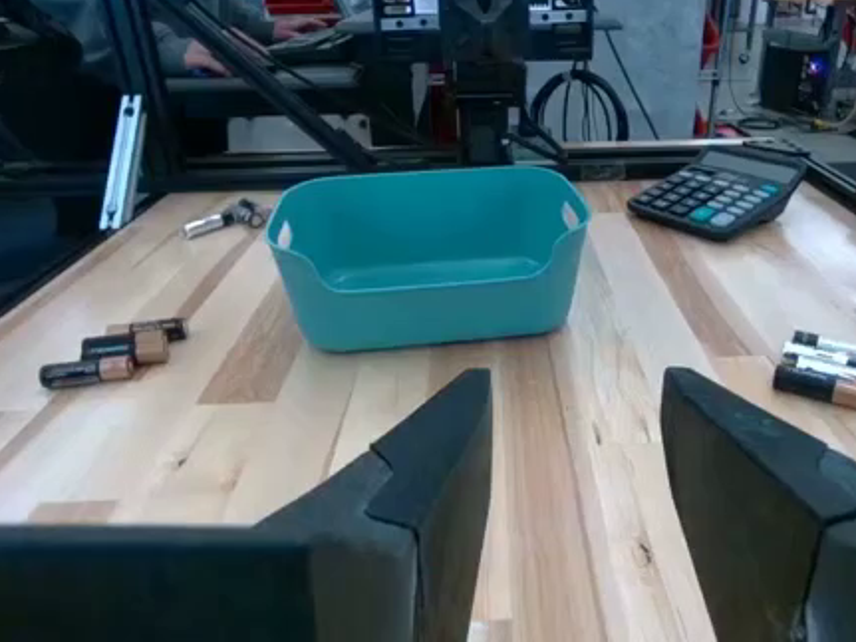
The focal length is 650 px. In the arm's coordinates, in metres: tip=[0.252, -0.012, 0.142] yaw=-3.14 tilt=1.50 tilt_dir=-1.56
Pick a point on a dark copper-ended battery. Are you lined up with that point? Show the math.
Dark copper-ended battery: at (70, 374)
Going straight down, the gripper lands: below the picture
Error right in the picture ≈ -0.280 m
Error up in the picture ≈ 0.235 m
Picture right, in the arm's axes = (cos(yaw), sin(yaw)) = (cos(-3.14), sin(-3.14)) = (-1.000, -0.002)
Picture up, in the arm's axes = (-sin(yaw), cos(yaw)) = (0.002, -1.000)
Move = error right * picture right + error up * picture up = -0.280 * (-1.000, -0.002) + 0.235 * (0.002, -1.000) = (0.280, -0.234) m
Goal = tip + move = (0.252, -0.012) + (0.280, -0.234) = (0.532, -0.246) m
Length of the move = sqrt(0.280^2 + (-0.234)^2) = 0.365 m
Lined up (within 0.02 m)? 0.365 >= 0.02, so no
